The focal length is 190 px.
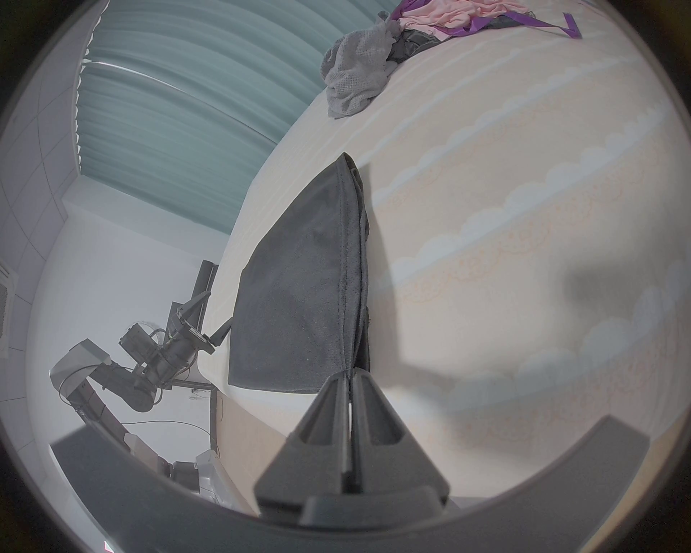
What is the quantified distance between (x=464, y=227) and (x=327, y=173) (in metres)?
0.155

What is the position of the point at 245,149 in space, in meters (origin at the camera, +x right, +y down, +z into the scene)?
(-0.891, -1.136, 1.340)

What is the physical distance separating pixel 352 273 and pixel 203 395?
108.66 inches

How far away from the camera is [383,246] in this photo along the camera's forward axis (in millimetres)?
132

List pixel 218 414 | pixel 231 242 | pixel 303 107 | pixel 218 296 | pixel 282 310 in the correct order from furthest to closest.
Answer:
pixel 218 414 → pixel 303 107 → pixel 231 242 → pixel 218 296 → pixel 282 310

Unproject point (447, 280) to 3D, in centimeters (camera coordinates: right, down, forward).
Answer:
(5.5, 0.2, 9.2)

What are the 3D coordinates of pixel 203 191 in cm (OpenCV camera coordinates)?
(-158.4, -94.9, 166.2)

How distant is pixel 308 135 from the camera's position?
1.495 ft

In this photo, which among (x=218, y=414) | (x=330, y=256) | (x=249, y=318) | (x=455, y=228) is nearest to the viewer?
(x=455, y=228)

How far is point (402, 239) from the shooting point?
12.2 centimetres

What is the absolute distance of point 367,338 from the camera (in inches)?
4.40

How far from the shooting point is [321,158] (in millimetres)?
291

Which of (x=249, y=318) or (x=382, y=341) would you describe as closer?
(x=382, y=341)

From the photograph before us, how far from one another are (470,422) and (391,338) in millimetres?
61

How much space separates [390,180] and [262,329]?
0.698 feet

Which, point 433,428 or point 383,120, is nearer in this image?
point 433,428

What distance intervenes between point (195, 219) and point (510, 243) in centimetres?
292.2

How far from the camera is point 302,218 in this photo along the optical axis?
0.206 meters

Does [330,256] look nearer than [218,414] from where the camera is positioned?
Yes

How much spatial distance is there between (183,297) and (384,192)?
2.671 metres

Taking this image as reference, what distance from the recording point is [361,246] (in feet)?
0.440

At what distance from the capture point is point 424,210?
0.115m

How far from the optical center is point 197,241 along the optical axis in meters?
2.040
